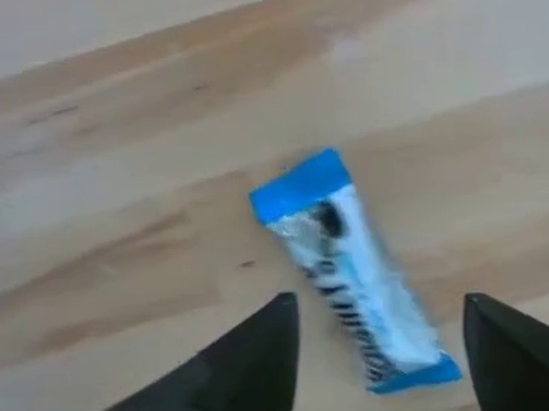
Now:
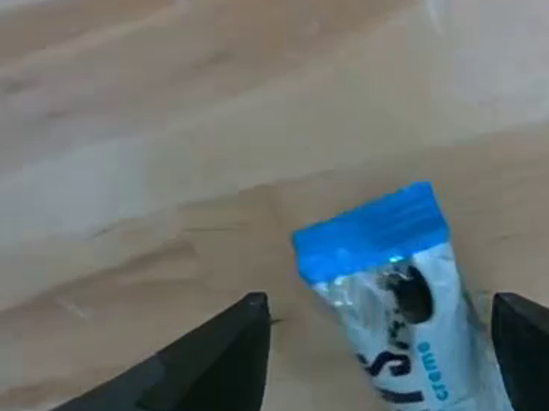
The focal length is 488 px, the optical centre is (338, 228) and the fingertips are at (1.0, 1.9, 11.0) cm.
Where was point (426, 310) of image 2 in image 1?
[342, 230]
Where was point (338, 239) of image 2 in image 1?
[280, 192]
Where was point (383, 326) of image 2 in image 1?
[315, 244]
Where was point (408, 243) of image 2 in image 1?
[325, 189]
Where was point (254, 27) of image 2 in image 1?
[225, 67]
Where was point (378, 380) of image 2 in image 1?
[316, 281]
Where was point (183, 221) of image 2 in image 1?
[179, 199]
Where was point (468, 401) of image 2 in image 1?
[378, 287]
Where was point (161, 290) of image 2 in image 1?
[165, 248]
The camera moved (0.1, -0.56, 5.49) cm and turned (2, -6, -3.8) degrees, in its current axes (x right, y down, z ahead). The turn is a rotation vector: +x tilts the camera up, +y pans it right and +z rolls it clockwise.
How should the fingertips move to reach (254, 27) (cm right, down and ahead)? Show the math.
Same point in image 1: (225, 67)
Lens distortion: small
Corrected for the turn = (225, 67) rotated by (-2, 6, 3.8) degrees = (289, 83)
Disparity in y = 83 - 27 = 56 px
Pixels from centre = 83 - 228 = -145 px
Depth = (focal length · move down - pixels from centre · move ahead) / disparity = (488 · (-0.56) - (-145) · 5.49) / 56 = (-273.28 - (-796.05)) / 56 = 522.77 / 56 = 9.3 cm
Right of the camera = (x - centre x) · depth / focal length = (254 - 338) · 9.3 / 488 = -1.6 cm
Down from the camera = (y - centre y) · depth / focal length = (27 - 228) · 9.3 / 488 = -3.8 cm
From the fingertips = (right, down, depth) - fingertips = (-1.6, -3.8, 9.3) - (1.0, 1.9, 11.0) = (-2.6, -5.7, -1.7) cm
Between the fingers? no
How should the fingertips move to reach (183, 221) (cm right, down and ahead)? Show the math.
Same point in image 1: (179, 199)
Lens distortion: small
Corrected for the turn = (179, 199) rotated by (-2, 6, 3.8) degrees = (236, 208)
Disparity in x = 236 - 183 = 53 px
Pixels from centre = 236 - 338 = -102 px
Depth = (focal length · move right - pixels from centre · move ahead) / disparity = (488 · 0.1 - (-102) · 5.49) / 53 = (48.8 - (-559.98)) / 53 = 608.78 / 53 = 11.5 cm
Right of the camera = (x - centre x) · depth / focal length = (183 - 338) · 11.5 / 488 = -3.7 cm
Down from the camera = (y - centre y) · depth / focal length = (221 - 228) · 11.5 / 488 = -0.2 cm
From the fingertips = (right, down, depth) - fingertips = (-3.7, -0.2, 11.5) - (1.0, 1.9, 11.0) = (-4.7, -2.1, 0.5) cm
Between the fingers? maybe
